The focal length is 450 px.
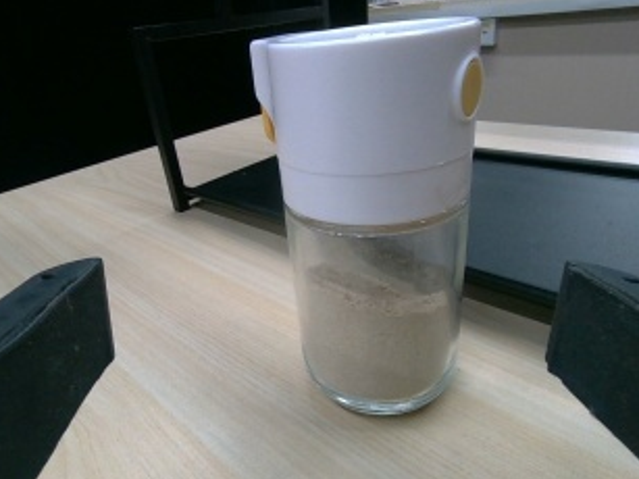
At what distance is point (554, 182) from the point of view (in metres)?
0.350

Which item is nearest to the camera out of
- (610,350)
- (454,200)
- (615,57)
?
(610,350)

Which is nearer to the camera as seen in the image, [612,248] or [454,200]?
[454,200]

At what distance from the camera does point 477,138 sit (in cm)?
50.7

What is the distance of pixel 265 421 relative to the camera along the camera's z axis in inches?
6.80

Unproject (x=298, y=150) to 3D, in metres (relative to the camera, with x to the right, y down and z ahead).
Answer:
(-0.006, -0.026, 0.133)

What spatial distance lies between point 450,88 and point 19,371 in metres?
0.113

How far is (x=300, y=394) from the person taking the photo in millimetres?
185

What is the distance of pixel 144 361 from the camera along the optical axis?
0.209 m

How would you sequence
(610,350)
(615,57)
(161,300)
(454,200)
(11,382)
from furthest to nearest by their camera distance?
(615,57), (161,300), (454,200), (610,350), (11,382)

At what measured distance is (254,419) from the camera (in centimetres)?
17.4

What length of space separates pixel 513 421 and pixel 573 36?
60.83 inches

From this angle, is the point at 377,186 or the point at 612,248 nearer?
the point at 377,186

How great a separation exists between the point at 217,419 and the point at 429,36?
0.152m

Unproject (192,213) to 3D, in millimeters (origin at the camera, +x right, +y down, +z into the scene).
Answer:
(-108, -22, 376)

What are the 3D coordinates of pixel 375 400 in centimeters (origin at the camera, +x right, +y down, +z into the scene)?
(2.0, 6.0, 16.9)

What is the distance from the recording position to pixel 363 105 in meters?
0.119

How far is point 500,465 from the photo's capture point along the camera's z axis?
15.2 centimetres

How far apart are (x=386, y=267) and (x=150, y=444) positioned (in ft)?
0.364

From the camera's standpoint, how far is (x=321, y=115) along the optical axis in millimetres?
123

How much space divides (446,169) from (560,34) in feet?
5.116

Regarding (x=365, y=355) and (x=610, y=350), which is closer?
(x=610, y=350)

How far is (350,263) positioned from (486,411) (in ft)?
0.270
